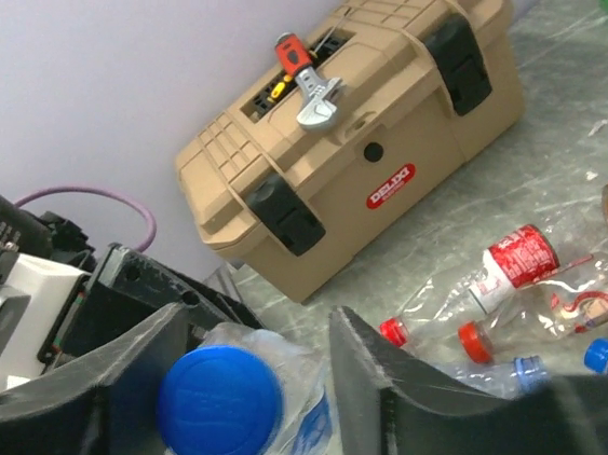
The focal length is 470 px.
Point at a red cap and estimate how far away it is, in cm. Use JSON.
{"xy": [469, 336], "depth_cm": 45.6}
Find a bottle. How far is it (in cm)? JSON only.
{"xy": [571, 302], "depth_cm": 40.8}
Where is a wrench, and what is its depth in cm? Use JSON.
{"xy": [316, 113], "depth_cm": 49.3}
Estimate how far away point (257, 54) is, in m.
0.68
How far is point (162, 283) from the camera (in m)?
0.24
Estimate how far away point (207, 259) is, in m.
0.83
